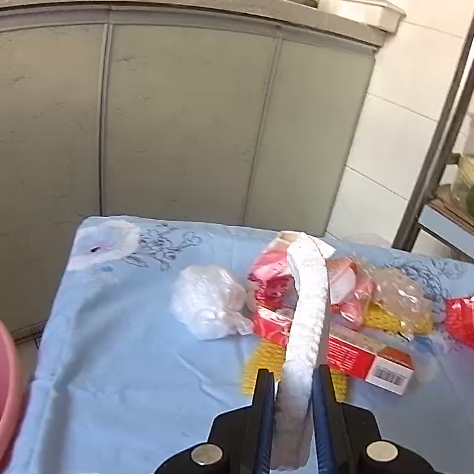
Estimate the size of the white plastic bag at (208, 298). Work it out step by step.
Real size ≈ 6.1 cm
Edge pixels: (204, 265), (214, 338)
Size in pixels = √((214 - 204)² + (338 - 265)²) = 74 px
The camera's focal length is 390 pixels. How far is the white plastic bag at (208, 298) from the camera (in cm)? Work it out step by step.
Distance = focal length × real size / size in pixels = 390 × 6.1 / 74 = 32.1 cm
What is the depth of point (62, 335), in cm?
27.0
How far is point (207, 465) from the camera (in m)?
0.074
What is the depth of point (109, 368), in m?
0.270
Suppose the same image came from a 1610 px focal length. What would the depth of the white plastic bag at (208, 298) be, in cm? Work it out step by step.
Distance = focal length × real size / size in pixels = 1610 × 6.1 / 74 = 132.7 cm
